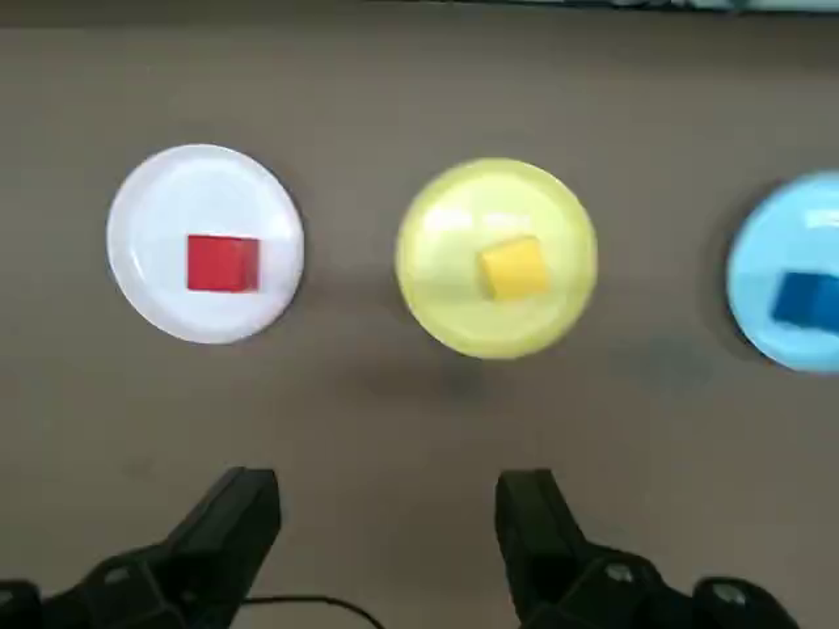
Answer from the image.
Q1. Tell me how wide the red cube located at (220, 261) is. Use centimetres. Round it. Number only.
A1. 6

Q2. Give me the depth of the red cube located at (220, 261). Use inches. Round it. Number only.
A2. 17

